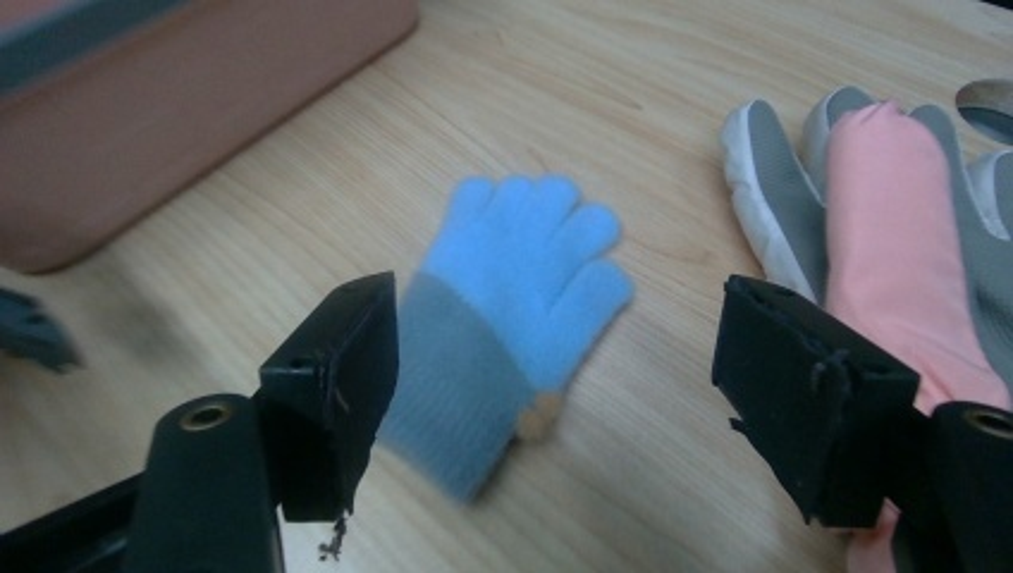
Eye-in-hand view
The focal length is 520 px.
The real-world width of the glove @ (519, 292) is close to 69 mm.
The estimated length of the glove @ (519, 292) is 127 mm.
